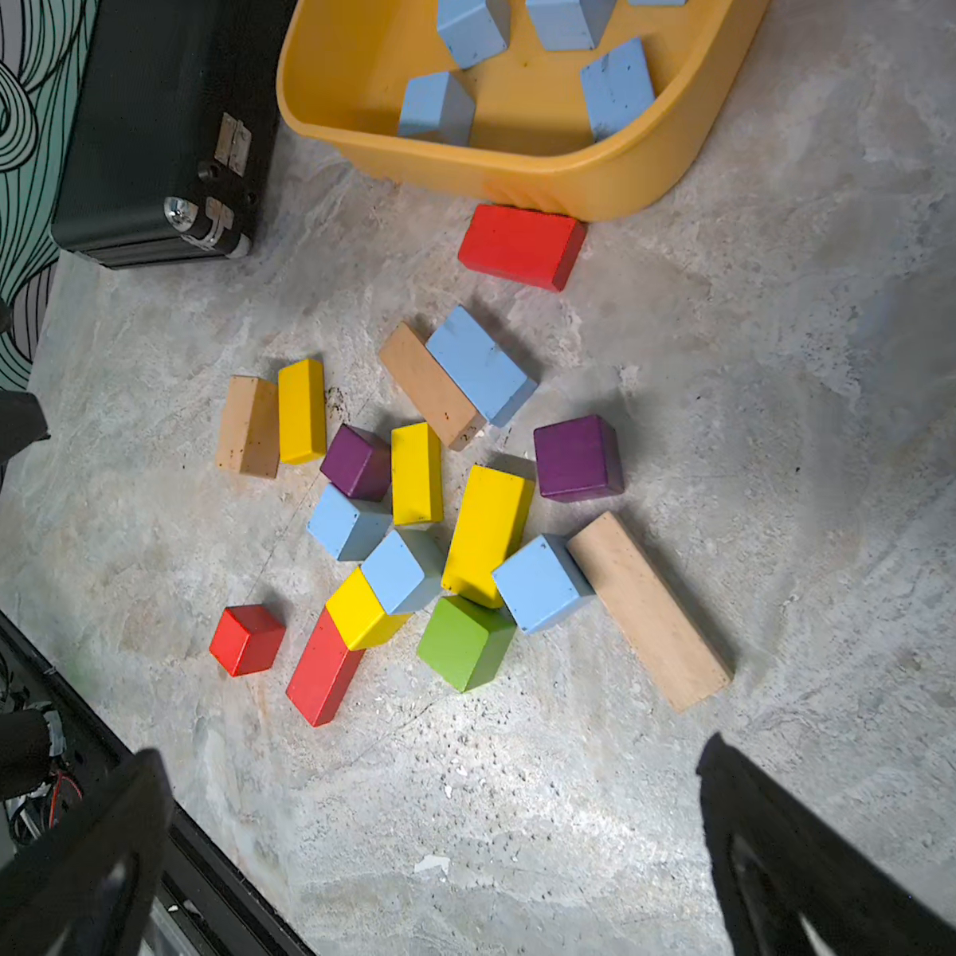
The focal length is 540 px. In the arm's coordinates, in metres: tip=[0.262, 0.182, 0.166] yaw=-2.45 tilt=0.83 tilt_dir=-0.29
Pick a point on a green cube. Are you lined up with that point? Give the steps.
Green cube: pixel (468, 635)
Spot straight below the gripper: (625, 668)
Error right in the image ≈ -0.059 m
Error up in the image ≈ 0.011 m
Image right, in the arm's axes = (cos(yaw), sin(yaw)) = (cos(-2.45), sin(-2.45)) = (-0.770, -0.638)
Image up, in the arm's axes = (-sin(yaw), cos(yaw)) = (0.638, -0.770)
Move = error right * image right + error up * image up = -0.059 * (-0.770, -0.638) + 0.011 * (0.638, -0.770) = (0.052, 0.029) m
New position = tip + move = (0.262, 0.182) + (0.052, 0.029) = (0.314, 0.211) m
Distance to move = sqrt(0.052^2 + 0.029^2) = 0.060 m
Lined up (within 0.02 m)? 0.060 >= 0.02, so no
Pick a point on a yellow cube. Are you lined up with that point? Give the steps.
Yellow cube: pixel (304, 426)
Spot straight below the gripper: (625, 668)
Error right in the image ≈ -0.181 m
Error up in the image ≈ 0.124 m
Image right, in the arm's axes = (cos(yaw), sin(yaw)) = (cos(-2.45), sin(-2.45)) = (-0.770, -0.638)
Image up, in the arm's axes = (-sin(yaw), cos(yaw)) = (0.638, -0.770)
Move = error right * image right + error up * image up = -0.181 * (-0.770, -0.638) + 0.124 * (0.638, -0.770) = (0.218, 0.020) m
New position = tip + move = (0.262, 0.182) + (0.218, 0.020) = (0.480, 0.202) m
Distance to move = sqrt(0.218^2 + 0.020^2) = 0.219 m
Lined up (within 0.02 m)? 0.219 >= 0.02, so no
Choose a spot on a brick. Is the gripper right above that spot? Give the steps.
Brick: pixel (522, 244)
Spot straight below the gripper: (625, 668)
Error right in the image ≈ -0.033 m
Error up in the image ≈ 0.189 m
Image right, in the arm's axes = (cos(yaw), sin(yaw)) = (cos(-2.45), sin(-2.45)) = (-0.770, -0.638)
Image up, in the arm's axes = (-sin(yaw), cos(yaw)) = (0.638, -0.770)
Move = error right * image right + error up * image up = -0.033 * (-0.770, -0.638) + 0.189 * (0.638, -0.770) = (0.146, -0.124) m
New position = tip + move = (0.262, 0.182) + (0.146, -0.124) = (0.408, 0.058) m
Distance to move = sqrt(0.146^2 + (-0.124)^2) = 0.192 m
Lined up (within 0.02 m)? 0.192 >= 0.02, so no
